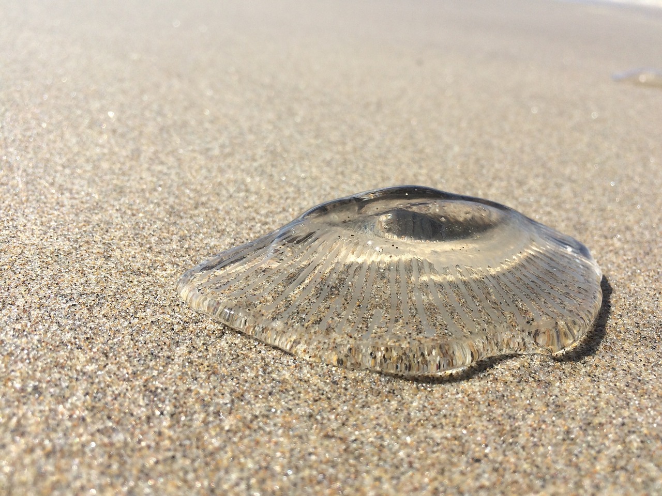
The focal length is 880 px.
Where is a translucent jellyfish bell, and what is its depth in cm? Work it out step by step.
Position in the image: (402, 285)
Endpoints: (177, 285), (598, 281)
Size in pixels = sqrt((598 - 177)^2 + (285 - 281)^2) = 421 px
Actual size ≈ 7.2 cm
Depth = focal length * actual size / size in pixels = 880 * 7.2 / 421 = 15.0 cm
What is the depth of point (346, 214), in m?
0.161
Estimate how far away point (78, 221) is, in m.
0.176
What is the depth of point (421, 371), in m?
0.138
